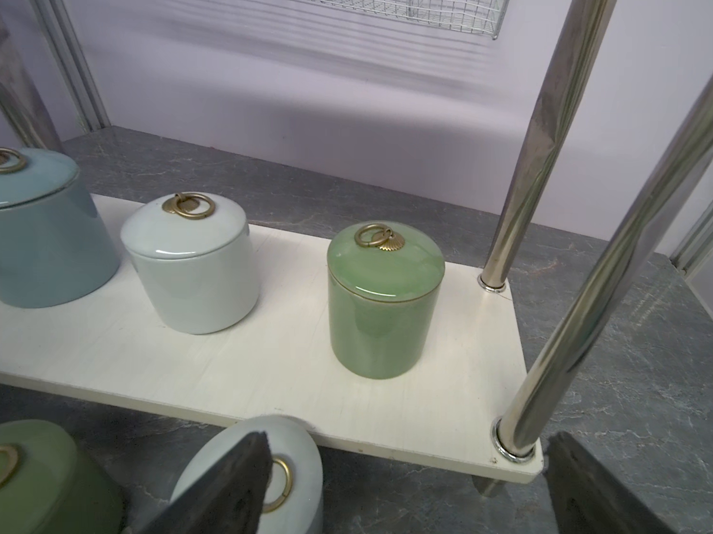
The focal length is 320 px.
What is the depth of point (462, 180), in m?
0.603
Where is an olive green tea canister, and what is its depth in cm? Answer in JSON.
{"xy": [387, 267], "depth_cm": 20.3}
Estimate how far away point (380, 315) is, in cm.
20.2
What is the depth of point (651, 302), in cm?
48.6
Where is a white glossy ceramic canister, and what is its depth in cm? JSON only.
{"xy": [185, 238], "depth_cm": 20.9}
